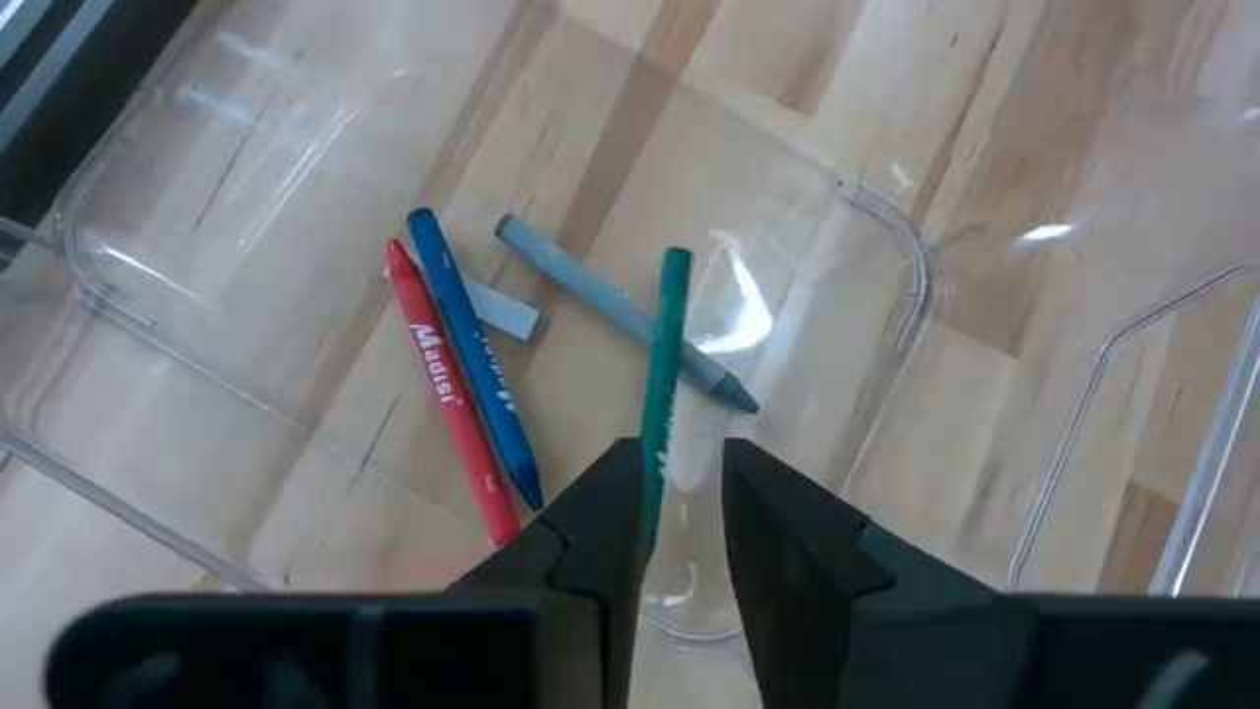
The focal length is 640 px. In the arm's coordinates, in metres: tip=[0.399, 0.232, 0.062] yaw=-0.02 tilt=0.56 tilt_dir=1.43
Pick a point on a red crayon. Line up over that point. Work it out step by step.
Red crayon: at (451, 402)
Going straight down, the gripper lands at: (653, 480)
Offset right in the picture: about -0.055 m
Offset up in the picture: about 0.020 m
Picture right, in the arm's axes = (cos(yaw), sin(yaw)) = (cos(-0.02), sin(-0.02)) = (1.000, -0.020)
Picture up, in the arm's axes = (-sin(yaw), cos(yaw)) = (0.020, 1.000)
Move = offset right * picture right + offset up * picture up = -0.055 * (1.000, -0.020) + 0.020 * (0.020, 1.000) = (-0.055, 0.021) m
New position = tip + move = (0.399, 0.232) + (-0.055, 0.021) = (0.344, 0.253) m
Length of the move = sqrt((-0.055)^2 + 0.021^2) = 0.059 m
Lined up to begin with (within 0.02 m)? 0.059 >= 0.02, so no
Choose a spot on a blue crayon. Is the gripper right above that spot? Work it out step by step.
Blue crayon: at (473, 365)
Going straight down, the gripper lands at: (653, 480)
Offset right in the picture: about -0.050 m
Offset up in the picture: about 0.030 m
Picture right, in the arm's axes = (cos(yaw), sin(yaw)) = (cos(-0.02), sin(-0.02)) = (1.000, -0.020)
Picture up, in the arm's axes = (-sin(yaw), cos(yaw)) = (0.020, 1.000)
Move = offset right * picture right + offset up * picture up = -0.050 * (1.000, -0.020) + 0.030 * (0.020, 1.000) = (-0.049, 0.031) m
New position = tip + move = (0.399, 0.232) + (-0.049, 0.031) = (0.350, 0.263) m
Length of the move = sqrt((-0.049)^2 + 0.031^2) = 0.058 m
Lined up (within 0.02 m)? 0.058 >= 0.02, so no
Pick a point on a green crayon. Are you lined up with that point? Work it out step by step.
Green crayon: at (666, 375)
Going straight down, the gripper lands at: (653, 480)
Offset right in the picture: about 0.001 m
Offset up in the picture: about 0.027 m
Picture right, in the arm's axes = (cos(yaw), sin(yaw)) = (cos(-0.02), sin(-0.02)) = (1.000, -0.020)
Picture up, in the arm's axes = (-sin(yaw), cos(yaw)) = (0.020, 1.000)
Move = offset right * picture right + offset up * picture up = 0.001 * (1.000, -0.020) + 0.027 * (0.020, 1.000) = (0.002, 0.027) m
New position = tip + move = (0.399, 0.232) + (0.002, 0.027) = (0.401, 0.259) m
Length of the move = sqrt(0.002^2 + 0.027^2) = 0.027 m
Lined up (within 0.02 m)? 0.027 >= 0.02, so no
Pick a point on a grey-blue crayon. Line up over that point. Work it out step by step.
Grey-blue crayon: at (589, 298)
Going straight down, the gripper lands at: (653, 480)
Offset right in the picture: about -0.019 m
Offset up in the picture: about 0.051 m
Picture right, in the arm's axes = (cos(yaw), sin(yaw)) = (cos(-0.02), sin(-0.02)) = (1.000, -0.020)
Picture up, in the arm's axes = (-sin(yaw), cos(yaw)) = (0.020, 1.000)
Move = offset right * picture right + offset up * picture up = -0.019 * (1.000, -0.020) + 0.051 * (0.020, 1.000) = (-0.018, 0.051) m
New position = tip + move = (0.399, 0.232) + (-0.018, 0.051) = (0.381, 0.283) m
Length of the move = sqrt((-0.018)^2 + 0.051^2) = 0.054 m
Lined up to begin with (within 0.02 m)? 0.054 >= 0.02, so no
